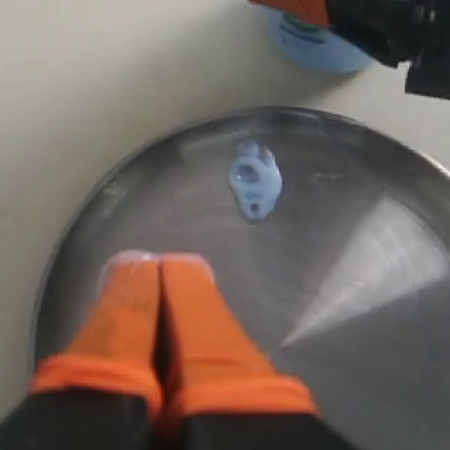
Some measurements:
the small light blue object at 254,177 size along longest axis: 0.04 m
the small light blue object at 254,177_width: 0.03 m
